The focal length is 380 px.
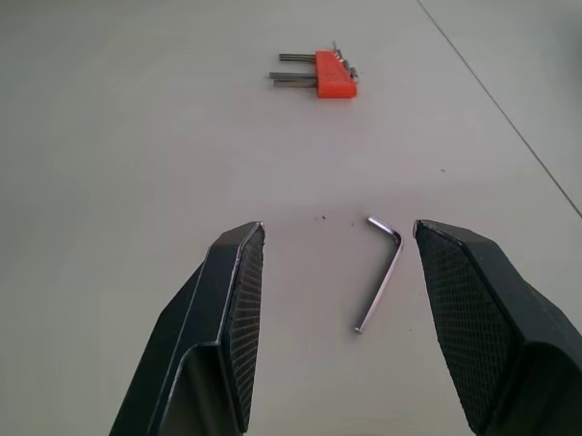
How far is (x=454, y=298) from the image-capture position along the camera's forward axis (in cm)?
7.8

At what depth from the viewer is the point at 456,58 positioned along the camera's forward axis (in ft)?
1.123

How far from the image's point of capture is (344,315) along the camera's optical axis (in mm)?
194

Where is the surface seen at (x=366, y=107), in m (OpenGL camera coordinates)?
(0.057, 0.084, -0.287)

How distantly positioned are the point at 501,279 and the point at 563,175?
11.06 inches

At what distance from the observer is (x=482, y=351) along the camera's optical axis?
6.7 centimetres

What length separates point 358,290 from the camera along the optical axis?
0.206 m

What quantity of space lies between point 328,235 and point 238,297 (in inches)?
6.18

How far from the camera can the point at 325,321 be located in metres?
0.190

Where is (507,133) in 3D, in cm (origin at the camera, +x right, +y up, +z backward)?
(17.2, 6.7, -30.0)

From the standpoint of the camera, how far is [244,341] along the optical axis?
0.072 meters

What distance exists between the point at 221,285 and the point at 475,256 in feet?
0.157

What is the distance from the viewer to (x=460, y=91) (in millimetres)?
318

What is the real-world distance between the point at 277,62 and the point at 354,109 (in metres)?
0.071

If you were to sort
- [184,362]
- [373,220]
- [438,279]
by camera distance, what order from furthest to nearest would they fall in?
[373,220], [438,279], [184,362]

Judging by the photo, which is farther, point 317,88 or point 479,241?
point 317,88

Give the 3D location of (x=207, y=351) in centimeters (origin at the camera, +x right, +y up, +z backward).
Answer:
(-1.3, -2.1, -5.9)

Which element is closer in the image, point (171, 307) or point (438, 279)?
point (171, 307)

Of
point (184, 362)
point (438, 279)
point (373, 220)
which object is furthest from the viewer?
point (373, 220)

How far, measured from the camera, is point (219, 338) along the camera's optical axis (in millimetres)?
60

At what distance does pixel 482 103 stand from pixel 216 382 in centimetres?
32.9

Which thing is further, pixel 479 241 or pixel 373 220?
pixel 373 220

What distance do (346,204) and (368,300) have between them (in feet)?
0.208
